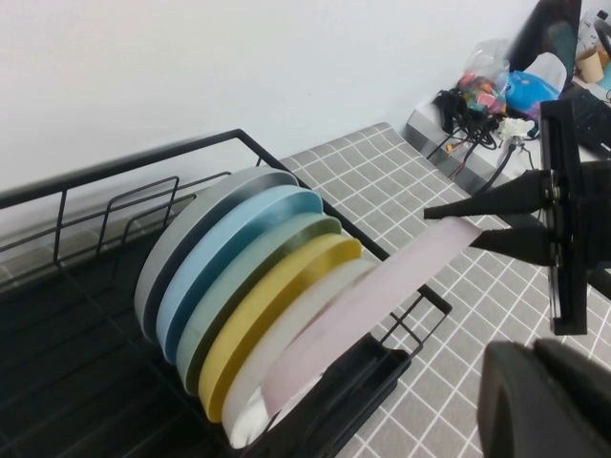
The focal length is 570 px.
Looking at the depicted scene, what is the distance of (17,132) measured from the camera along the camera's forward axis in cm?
39.7

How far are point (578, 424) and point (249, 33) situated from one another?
1.531 ft

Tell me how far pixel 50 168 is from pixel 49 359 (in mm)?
156

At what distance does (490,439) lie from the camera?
0.349 feet

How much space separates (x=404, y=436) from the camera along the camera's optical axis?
526mm

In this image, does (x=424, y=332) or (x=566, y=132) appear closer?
(x=566, y=132)

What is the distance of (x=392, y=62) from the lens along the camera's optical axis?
2.273 ft

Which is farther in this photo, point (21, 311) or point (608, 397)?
point (21, 311)

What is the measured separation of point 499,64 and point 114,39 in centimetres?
66.2

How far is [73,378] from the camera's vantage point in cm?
47.1

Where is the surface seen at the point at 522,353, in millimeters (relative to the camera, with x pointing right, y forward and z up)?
(39, 103, -21)

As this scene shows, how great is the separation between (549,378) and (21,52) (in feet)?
1.211

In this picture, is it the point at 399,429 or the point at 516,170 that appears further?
the point at 516,170

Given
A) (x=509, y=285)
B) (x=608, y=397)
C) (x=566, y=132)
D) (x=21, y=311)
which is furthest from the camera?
(x=509, y=285)

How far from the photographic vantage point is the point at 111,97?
1.432 ft

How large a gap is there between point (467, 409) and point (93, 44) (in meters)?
0.465

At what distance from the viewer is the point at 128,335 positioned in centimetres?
50.4

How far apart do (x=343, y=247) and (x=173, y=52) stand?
7.90 inches

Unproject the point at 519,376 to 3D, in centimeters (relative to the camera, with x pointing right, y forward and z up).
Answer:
(3.5, 9.4, -2.3)

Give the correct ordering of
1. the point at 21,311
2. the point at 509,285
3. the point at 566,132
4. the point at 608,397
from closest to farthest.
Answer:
the point at 608,397 < the point at 566,132 < the point at 21,311 < the point at 509,285

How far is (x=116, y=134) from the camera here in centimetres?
46.4

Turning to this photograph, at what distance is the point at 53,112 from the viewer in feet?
1.340

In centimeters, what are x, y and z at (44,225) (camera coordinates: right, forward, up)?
(-21.5, 48.5, 0.9)
